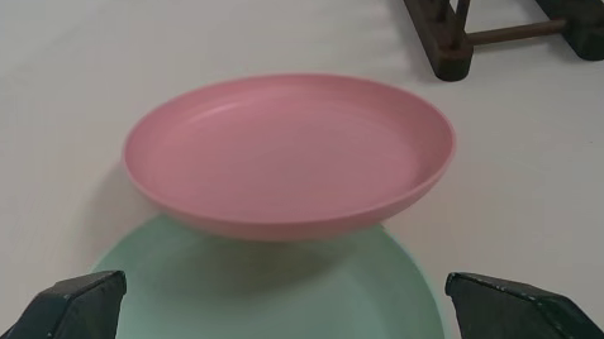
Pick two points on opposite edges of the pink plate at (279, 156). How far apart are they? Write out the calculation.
Actual span ≈ 17.2 cm
Opposite edges: (124, 156), (451, 156)
Span in pixels = 451 - 124 = 327 px
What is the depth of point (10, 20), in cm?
45.9
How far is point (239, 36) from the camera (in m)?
0.391
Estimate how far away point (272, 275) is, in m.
0.255
